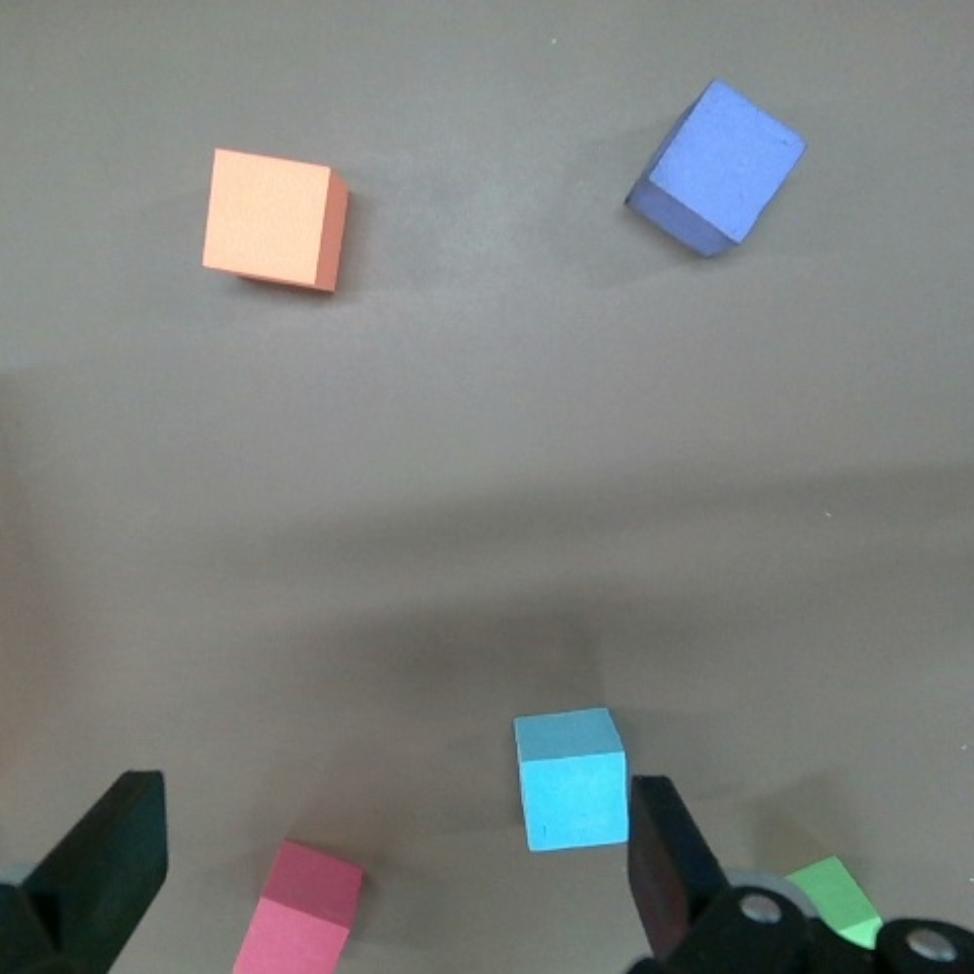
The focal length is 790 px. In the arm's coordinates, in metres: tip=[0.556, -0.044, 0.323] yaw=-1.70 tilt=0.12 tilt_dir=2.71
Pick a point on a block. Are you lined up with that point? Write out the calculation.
Block: at (721, 163)
Spot straight below the gripper: (453, 488)
Error right in the picture ≈ 0.141 m
Error up in the picture ≈ 0.178 m
Picture right, in the arm's axes = (cos(yaw), sin(yaw)) = (cos(-1.70), sin(-1.70)) = (-0.129, -0.992)
Picture up, in the arm's axes = (-sin(yaw), cos(yaw)) = (0.992, -0.129)
Move = error right × picture right + error up × picture up = 0.141 × (-0.129, -0.992) + 0.178 × (0.992, -0.129) = (0.158, -0.163) m
Goal = tip + move = (0.556, -0.044) + (0.158, -0.163) = (0.714, -0.207) m
Distance to move = √(0.158² + (-0.163)²) = 0.227 m
Lined up (within 0.02 m)? 0.227 ≥ 0.02, so no
